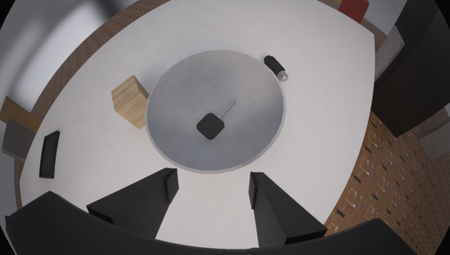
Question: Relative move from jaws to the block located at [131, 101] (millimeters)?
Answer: 101 millimeters to the left, then 59 millimeters up, then 56 millimeters forward

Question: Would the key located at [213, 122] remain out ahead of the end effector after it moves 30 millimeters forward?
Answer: yes

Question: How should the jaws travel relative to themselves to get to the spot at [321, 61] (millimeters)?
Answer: 183 millimeters to the right, then 137 millimeters up, then 151 millimeters forward

